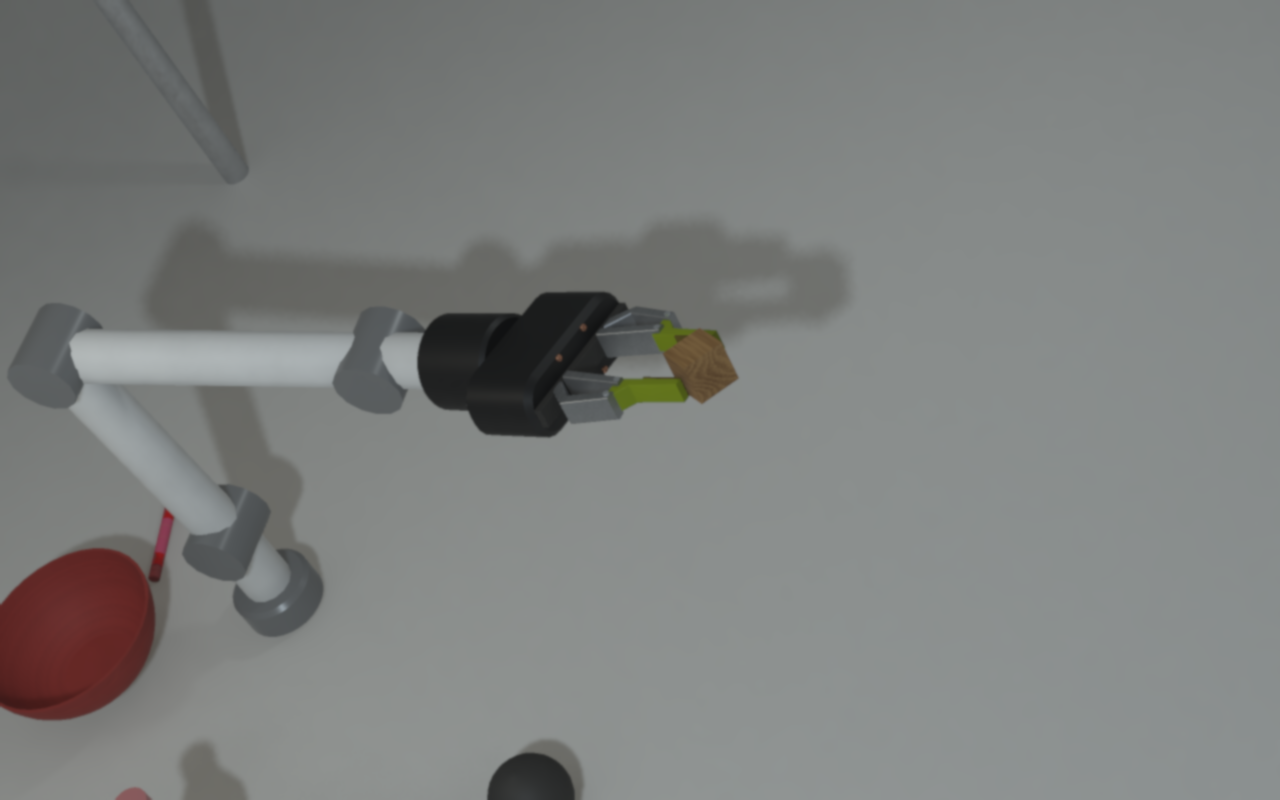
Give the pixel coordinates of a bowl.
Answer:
(74, 635)

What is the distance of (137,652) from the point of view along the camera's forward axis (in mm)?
2125

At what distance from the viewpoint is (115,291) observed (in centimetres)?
253.5

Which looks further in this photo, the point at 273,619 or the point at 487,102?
the point at 487,102

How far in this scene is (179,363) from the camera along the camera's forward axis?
74.70 inches

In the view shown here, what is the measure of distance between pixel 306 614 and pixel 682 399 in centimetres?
57.5

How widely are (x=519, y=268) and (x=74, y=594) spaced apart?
50.0 centimetres

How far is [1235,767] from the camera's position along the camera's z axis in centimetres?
172.3

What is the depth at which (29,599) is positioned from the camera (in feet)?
7.294

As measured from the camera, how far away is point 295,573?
2.137 m

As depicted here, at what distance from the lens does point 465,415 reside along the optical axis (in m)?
2.229

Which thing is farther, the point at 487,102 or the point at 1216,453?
the point at 487,102

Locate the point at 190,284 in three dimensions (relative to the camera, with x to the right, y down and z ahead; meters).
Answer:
(-0.449, -0.115, 2.496)

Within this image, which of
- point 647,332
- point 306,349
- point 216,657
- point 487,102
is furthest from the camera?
point 487,102

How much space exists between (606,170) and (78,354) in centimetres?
63.1

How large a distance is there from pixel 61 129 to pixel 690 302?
897mm

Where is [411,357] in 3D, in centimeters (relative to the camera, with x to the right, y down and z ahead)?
(-16.9, -3.1, 184.8)

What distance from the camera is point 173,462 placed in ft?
6.593
